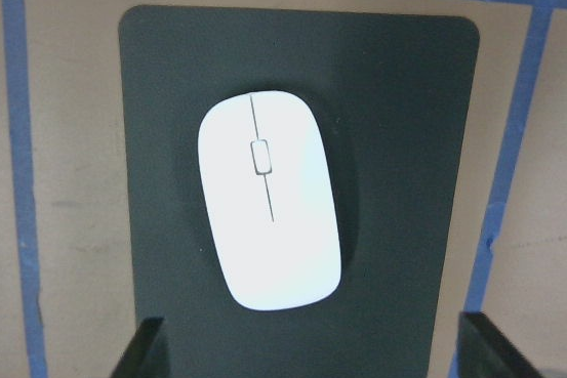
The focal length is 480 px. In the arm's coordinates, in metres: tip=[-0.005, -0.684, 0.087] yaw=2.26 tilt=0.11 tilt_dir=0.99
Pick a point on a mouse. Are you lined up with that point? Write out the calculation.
Mouse: pixel (265, 173)
Going straight down, the gripper lands at: (295, 247)
Offset right in the image: about -0.014 m
Offset up in the image: about 0.037 m
Image right, in the arm's axes = (cos(yaw), sin(yaw)) = (cos(2.26), sin(2.26)) = (-0.636, 0.772)
Image up, in the arm's axes = (-sin(yaw), cos(yaw)) = (-0.772, -0.636)
Move = offset right * image right + offset up * image up = -0.014 * (-0.636, 0.772) + 0.037 * (-0.772, -0.636) = (-0.020, -0.034) m
New position = tip + move = (-0.005, -0.684) + (-0.020, -0.034) = (-0.025, -0.718) m
Distance to move = sqrt((-0.020)^2 + (-0.034)^2) = 0.039 m
Lined up (within 0.02 m)? 0.039 >= 0.02, so no
